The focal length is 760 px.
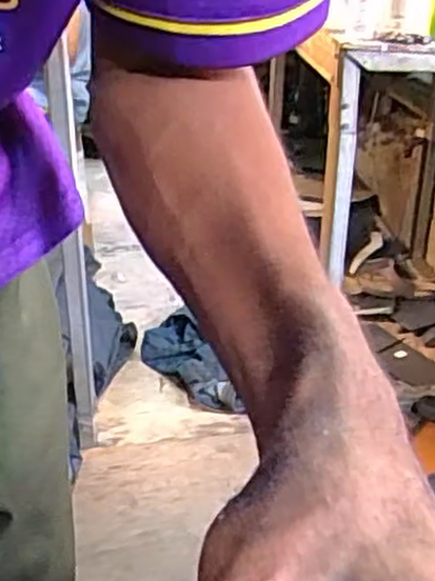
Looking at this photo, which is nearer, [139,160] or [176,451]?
[139,160]

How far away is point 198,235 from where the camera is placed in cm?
28.1

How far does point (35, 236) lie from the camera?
0.54 meters

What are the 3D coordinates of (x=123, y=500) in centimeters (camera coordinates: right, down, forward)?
(-20.6, 46.3, 165.6)

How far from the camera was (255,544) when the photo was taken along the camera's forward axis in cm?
15.2

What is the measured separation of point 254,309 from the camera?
239 mm

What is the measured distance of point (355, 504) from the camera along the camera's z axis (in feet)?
0.51

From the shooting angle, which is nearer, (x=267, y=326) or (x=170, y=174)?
(x=267, y=326)

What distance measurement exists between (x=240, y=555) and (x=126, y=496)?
1.59 metres

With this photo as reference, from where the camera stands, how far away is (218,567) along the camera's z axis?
0.499 ft

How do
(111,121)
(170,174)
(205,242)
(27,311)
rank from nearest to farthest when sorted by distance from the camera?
1. (205,242)
2. (170,174)
3. (111,121)
4. (27,311)

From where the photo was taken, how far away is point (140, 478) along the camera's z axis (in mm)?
1731

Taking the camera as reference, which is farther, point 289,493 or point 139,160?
point 139,160

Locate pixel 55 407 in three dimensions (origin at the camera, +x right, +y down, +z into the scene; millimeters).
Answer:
(-123, 91, 587)

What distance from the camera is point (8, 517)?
1.853 feet

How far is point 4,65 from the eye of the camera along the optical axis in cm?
32.0

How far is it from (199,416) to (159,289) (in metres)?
0.94

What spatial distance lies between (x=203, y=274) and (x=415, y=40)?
1439 millimetres

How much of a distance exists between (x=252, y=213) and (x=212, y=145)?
4.6 cm

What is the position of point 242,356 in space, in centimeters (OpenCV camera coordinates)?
(0.8, 2.0, 23.1)

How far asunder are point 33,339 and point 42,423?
0.07 meters

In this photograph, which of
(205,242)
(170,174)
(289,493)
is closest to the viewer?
(289,493)

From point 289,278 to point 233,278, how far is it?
2.5 centimetres
